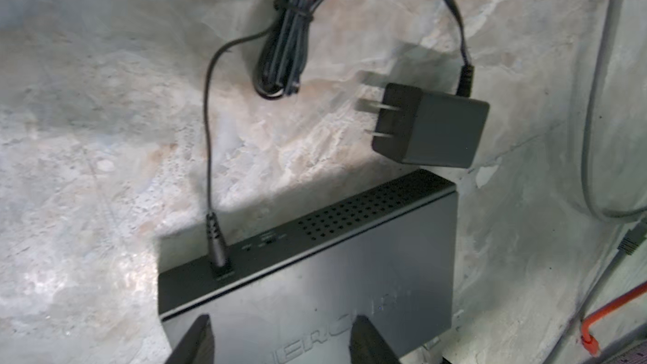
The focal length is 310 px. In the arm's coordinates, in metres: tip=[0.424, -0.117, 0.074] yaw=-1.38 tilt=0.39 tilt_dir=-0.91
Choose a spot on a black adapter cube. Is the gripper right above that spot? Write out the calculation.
Black adapter cube: at (433, 127)
Going straight down, the gripper lands at: (231, 224)
Error right in the picture ≈ 0.094 m
Error up in the picture ≈ 0.044 m
Picture right, in the arm's axes = (cos(yaw), sin(yaw)) = (cos(-1.38), sin(-1.38)) = (0.190, -0.982)
Picture up, in the arm's axes = (-sin(yaw), cos(yaw)) = (0.982, 0.190)
Move = error right × picture right + error up × picture up = 0.094 × (0.190, -0.982) + 0.044 × (0.982, 0.190) = (0.061, -0.084) m
Target = tip + move = (0.424, -0.117) + (0.061, -0.084) = (0.485, -0.201) m
Distance to move = √(0.061² + (-0.084)²) = 0.104 m
Lined up (within 0.02 m)? 0.104 ≥ 0.02, so no
